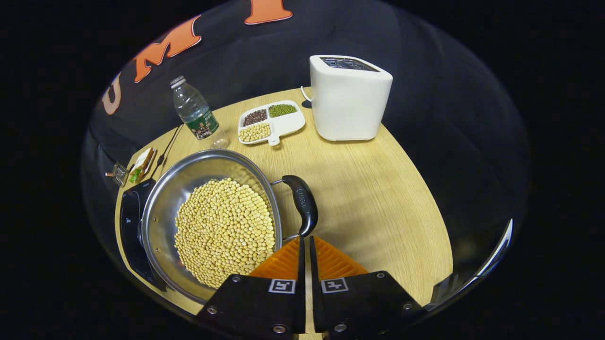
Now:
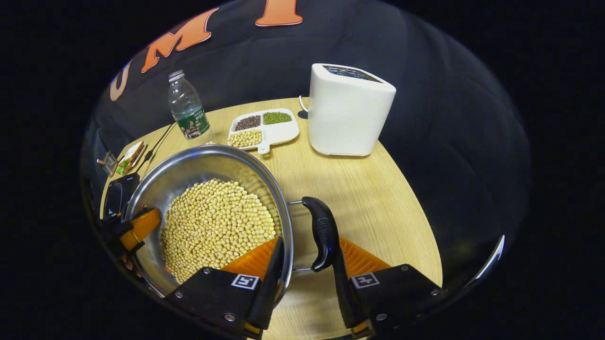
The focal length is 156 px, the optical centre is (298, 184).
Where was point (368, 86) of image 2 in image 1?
[365, 76]
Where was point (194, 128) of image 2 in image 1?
[204, 129]
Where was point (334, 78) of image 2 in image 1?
[331, 70]
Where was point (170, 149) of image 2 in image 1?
[181, 152]
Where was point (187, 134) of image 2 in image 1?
[199, 135]
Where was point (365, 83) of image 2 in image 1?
[361, 74]
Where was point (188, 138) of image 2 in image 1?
[200, 138]
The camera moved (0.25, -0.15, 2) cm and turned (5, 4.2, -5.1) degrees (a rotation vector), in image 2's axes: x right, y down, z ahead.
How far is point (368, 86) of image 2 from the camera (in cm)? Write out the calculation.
In image 1: (365, 76)
Lens distortion: too large to triangulate
Estimated depth: about 14.2 cm
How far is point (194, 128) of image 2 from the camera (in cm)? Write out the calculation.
In image 1: (204, 129)
Lens distortion: too large to triangulate
Estimated depth: about 21.2 cm
